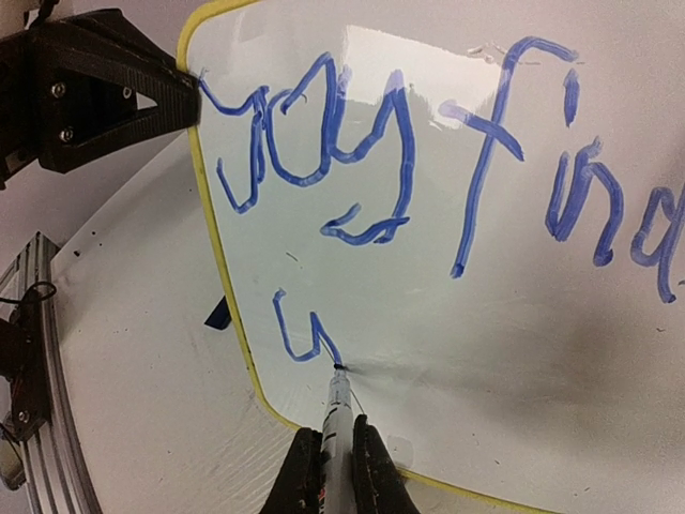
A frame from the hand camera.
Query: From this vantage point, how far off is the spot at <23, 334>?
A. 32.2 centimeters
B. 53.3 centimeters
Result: A. 32.2 centimeters
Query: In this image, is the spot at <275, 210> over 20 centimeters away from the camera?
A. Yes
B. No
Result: B. No
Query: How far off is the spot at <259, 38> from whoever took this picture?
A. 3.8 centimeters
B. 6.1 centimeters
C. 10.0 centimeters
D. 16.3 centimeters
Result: C. 10.0 centimeters
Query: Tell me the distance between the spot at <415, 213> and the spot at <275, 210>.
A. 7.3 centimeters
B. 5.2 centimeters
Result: B. 5.2 centimeters
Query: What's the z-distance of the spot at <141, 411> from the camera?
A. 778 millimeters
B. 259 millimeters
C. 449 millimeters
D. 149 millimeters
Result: B. 259 millimeters
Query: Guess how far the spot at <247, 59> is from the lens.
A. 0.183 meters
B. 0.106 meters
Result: B. 0.106 meters
